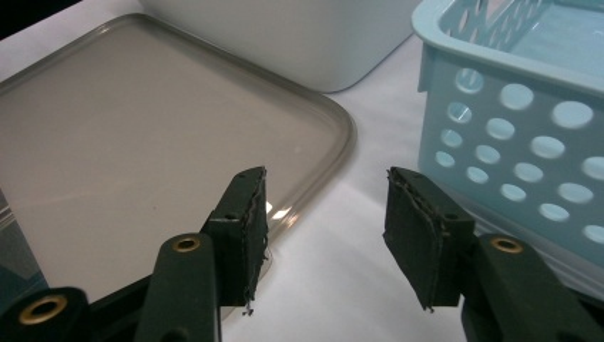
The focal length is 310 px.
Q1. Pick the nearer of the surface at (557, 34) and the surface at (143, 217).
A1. Going with the surface at (143, 217).

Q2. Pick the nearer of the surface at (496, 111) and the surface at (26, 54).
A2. Going with the surface at (496, 111).

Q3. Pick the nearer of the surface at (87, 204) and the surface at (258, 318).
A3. Going with the surface at (258, 318).

